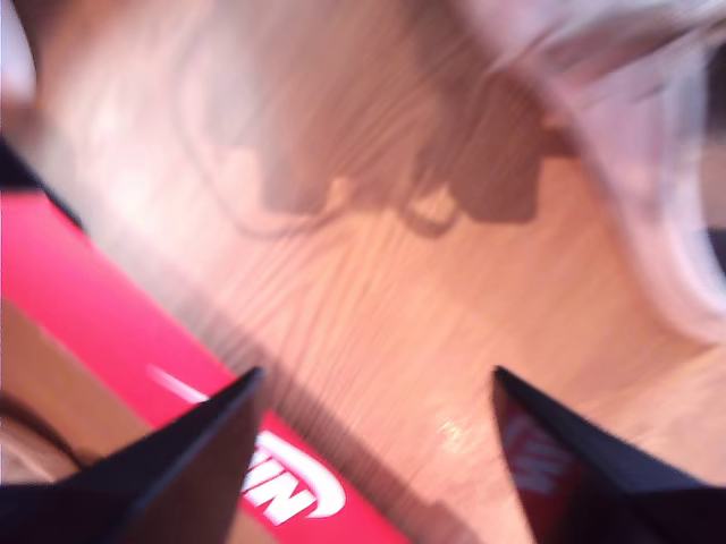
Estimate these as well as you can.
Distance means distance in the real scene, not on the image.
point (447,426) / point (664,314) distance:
12.9 cm
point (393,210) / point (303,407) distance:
12.6 cm
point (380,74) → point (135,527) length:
25.7 cm
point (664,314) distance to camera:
27.0 cm
